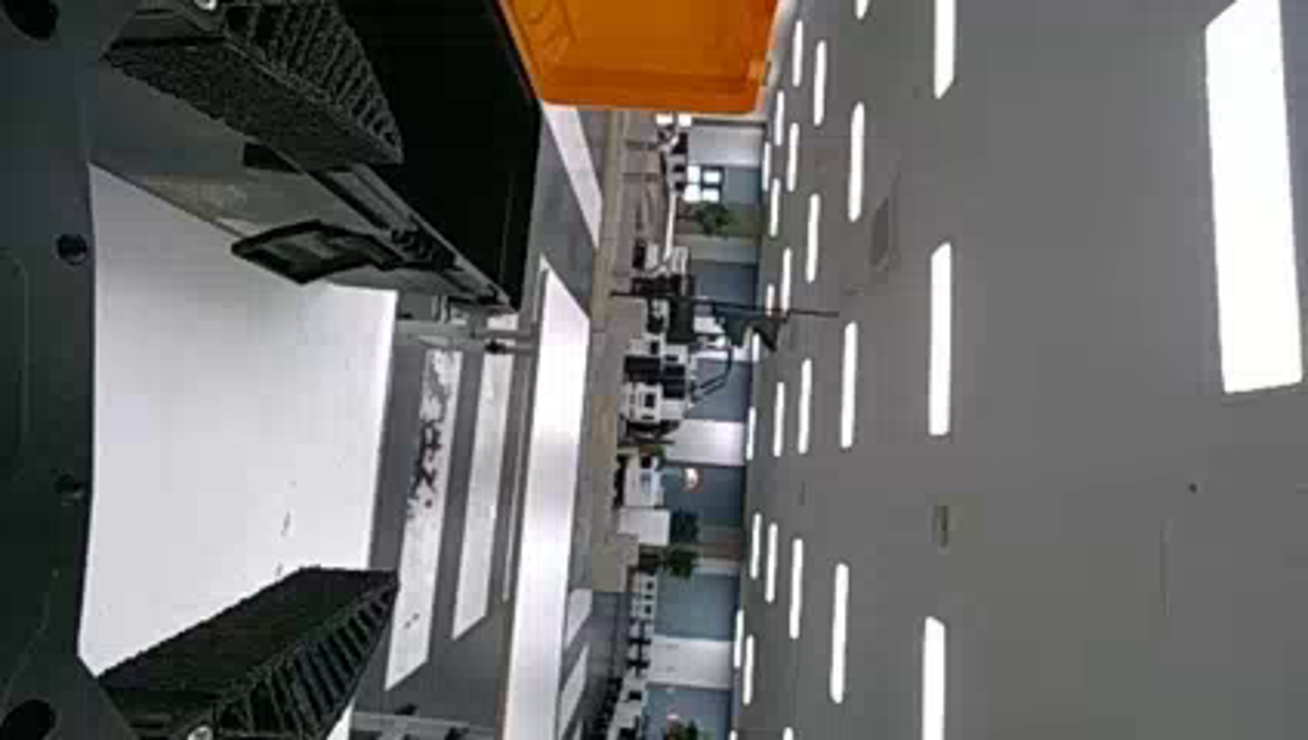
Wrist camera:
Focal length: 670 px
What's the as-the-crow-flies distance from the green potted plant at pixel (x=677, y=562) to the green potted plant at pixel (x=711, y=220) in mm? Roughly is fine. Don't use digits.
six thousand three hundred forty-nine millimetres
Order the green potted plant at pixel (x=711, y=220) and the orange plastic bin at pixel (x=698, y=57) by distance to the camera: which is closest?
the orange plastic bin
